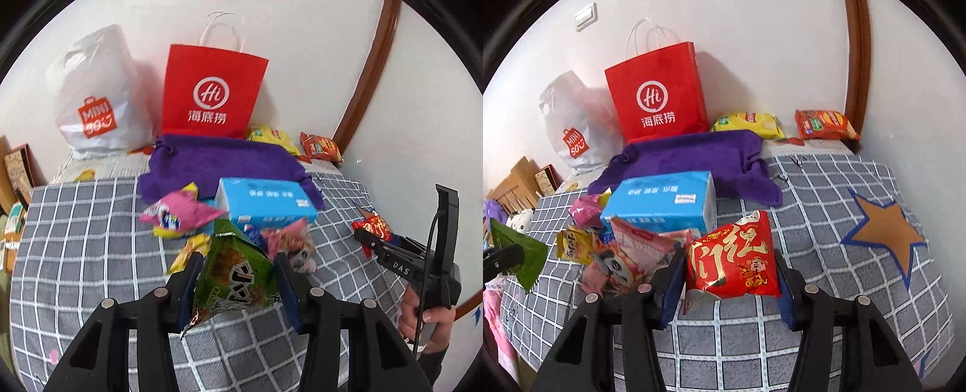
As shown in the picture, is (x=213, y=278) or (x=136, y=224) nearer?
(x=213, y=278)

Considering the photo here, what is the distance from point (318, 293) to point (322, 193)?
416mm

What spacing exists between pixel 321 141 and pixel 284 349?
692 mm

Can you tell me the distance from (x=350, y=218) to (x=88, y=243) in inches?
21.41

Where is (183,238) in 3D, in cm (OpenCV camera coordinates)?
(-8.1, 4.3, 26.4)

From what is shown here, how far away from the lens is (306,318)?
60 mm

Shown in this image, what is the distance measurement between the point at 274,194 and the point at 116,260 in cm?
25.8

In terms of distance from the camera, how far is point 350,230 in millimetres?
367

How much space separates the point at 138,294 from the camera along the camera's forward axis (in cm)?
18.6

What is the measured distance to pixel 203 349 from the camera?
16.0cm

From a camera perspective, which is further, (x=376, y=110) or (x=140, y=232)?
(x=376, y=110)

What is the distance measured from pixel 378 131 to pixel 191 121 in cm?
66.9

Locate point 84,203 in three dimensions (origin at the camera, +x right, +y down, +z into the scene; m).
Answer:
(-0.275, -0.012, 0.248)

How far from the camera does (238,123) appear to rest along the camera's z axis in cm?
44.9

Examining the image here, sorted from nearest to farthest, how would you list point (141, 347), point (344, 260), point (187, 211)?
1. point (141, 347)
2. point (187, 211)
3. point (344, 260)

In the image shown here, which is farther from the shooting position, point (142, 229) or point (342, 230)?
point (342, 230)

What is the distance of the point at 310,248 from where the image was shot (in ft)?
0.712

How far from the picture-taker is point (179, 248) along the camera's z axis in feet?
0.823

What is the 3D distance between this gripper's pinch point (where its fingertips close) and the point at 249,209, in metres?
0.134

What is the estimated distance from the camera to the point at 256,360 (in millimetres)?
163

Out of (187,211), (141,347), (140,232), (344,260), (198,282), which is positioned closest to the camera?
(141,347)

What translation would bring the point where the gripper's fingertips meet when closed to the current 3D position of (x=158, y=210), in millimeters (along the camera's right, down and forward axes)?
(-102, -33, 94)

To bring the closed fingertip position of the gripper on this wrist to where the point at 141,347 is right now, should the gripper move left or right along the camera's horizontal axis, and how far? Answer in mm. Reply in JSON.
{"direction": "left", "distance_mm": 30}

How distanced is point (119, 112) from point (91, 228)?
0.254 metres

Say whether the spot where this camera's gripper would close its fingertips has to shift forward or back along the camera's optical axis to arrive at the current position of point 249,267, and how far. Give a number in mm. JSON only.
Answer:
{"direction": "back", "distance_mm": 33}

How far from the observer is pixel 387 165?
1.658 feet

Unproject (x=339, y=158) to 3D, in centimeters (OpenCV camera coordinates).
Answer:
(40.7, -20.4, 65.1)
